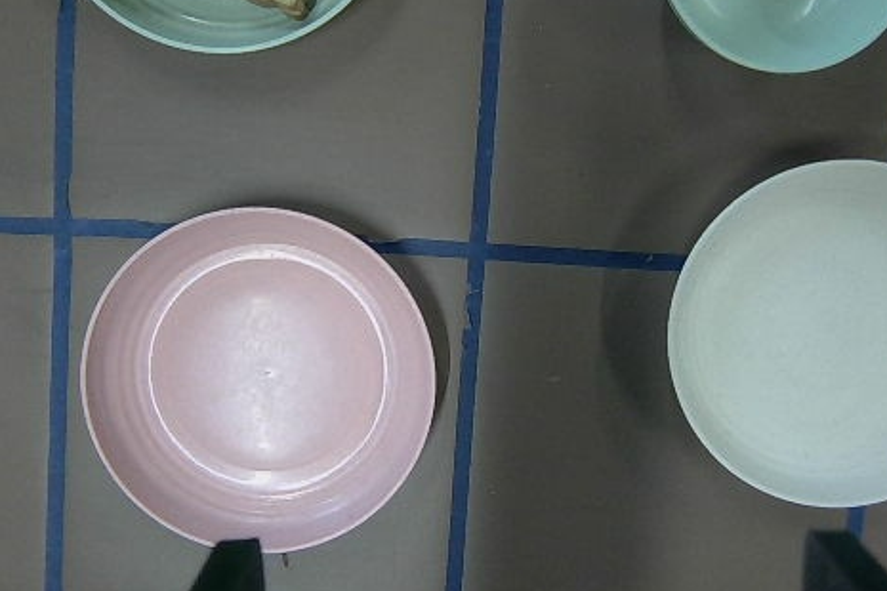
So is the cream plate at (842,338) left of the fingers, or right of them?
Right
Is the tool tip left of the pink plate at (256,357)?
No
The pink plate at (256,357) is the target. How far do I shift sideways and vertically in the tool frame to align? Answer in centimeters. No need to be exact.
Left: 14 cm, down: 5 cm
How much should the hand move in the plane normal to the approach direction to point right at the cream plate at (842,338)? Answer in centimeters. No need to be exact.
Right: 21 cm, down: 4 cm
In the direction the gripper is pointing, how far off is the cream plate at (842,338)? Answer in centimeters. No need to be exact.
36 cm
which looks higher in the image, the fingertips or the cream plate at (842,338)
The cream plate at (842,338)
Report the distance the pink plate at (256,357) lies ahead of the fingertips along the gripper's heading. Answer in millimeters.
361 mm
